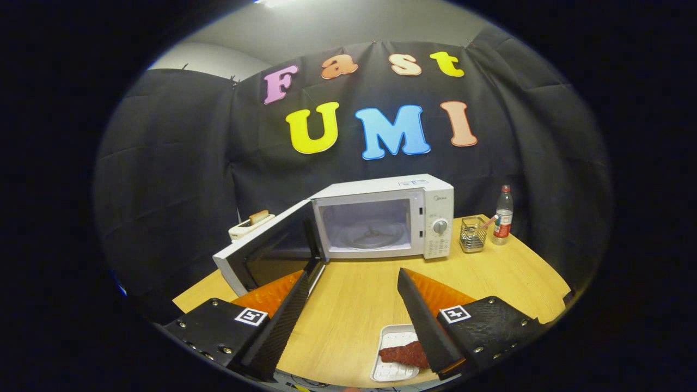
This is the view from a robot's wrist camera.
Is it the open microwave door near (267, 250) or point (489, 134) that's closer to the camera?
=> Out of the open microwave door near (267, 250) and point (489, 134), closest to the camera is the open microwave door near (267, 250).
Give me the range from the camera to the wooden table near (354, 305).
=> The camera is separated from the wooden table near (354, 305) by 13.5 inches.
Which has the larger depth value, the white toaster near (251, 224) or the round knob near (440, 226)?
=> From the camera's viewpoint, the farther of the white toaster near (251, 224) and the round knob near (440, 226) is the white toaster.
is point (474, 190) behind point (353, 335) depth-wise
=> Yes
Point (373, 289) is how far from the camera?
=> Point (373, 289) appears at a camera distance of 15.4 inches.
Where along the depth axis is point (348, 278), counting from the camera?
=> As far as I can tell, point (348, 278) is 17.9 inches from the camera.
